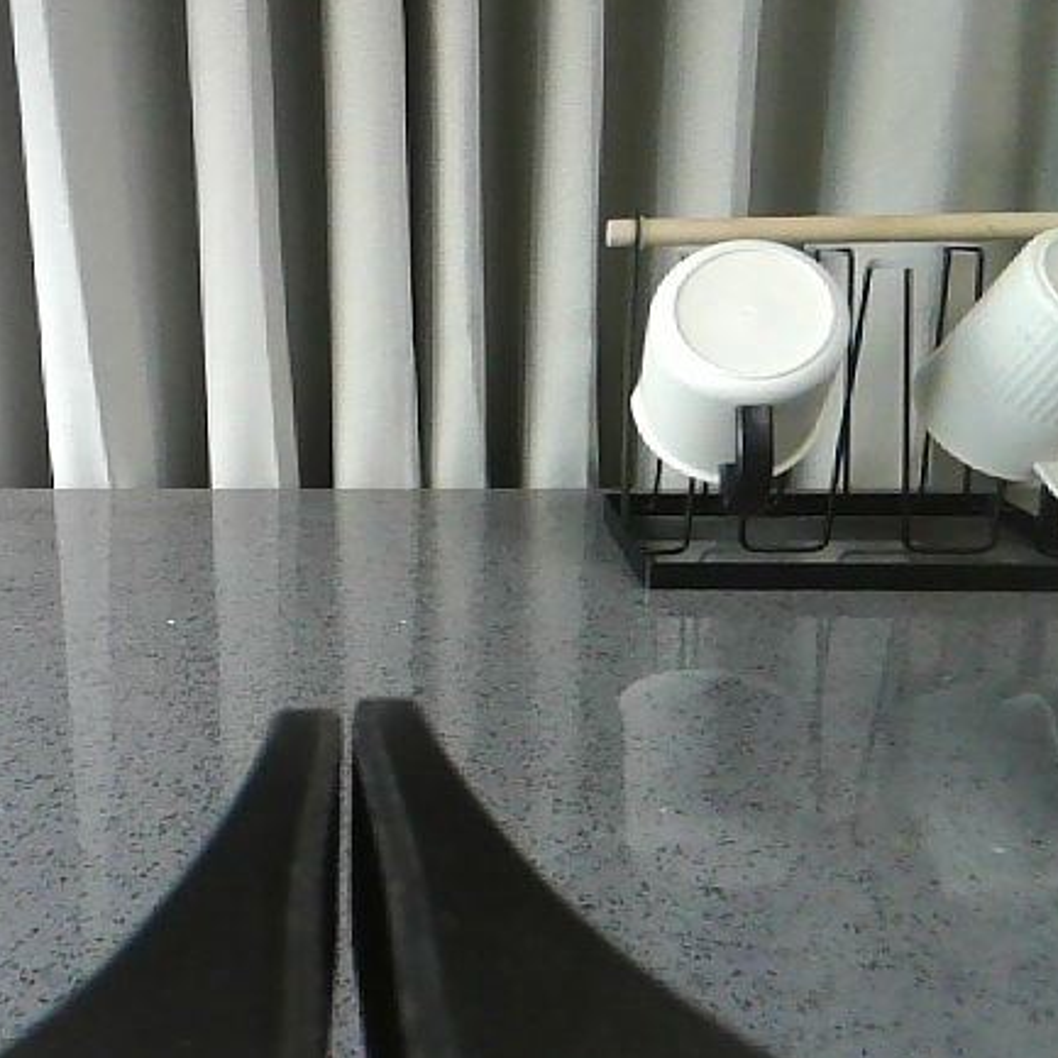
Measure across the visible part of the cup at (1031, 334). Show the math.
Real size ≈ 11.8 cm
Edge pixels: (1031, 240), (1031, 480)
Size in the image = 480 − 240 = 240 px
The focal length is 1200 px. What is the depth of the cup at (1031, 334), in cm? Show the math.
Depth = focal length × real size ÷ size in the image = 1200 × 11.8 ÷ 240 = 59.0 cm
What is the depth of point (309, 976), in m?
0.074
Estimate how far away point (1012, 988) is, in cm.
31.1
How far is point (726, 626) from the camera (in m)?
0.554
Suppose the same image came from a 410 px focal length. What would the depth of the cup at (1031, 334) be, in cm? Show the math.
Depth = focal length × real size ÷ size in the image = 410 × 11.8 ÷ 240 = 20.2 cm
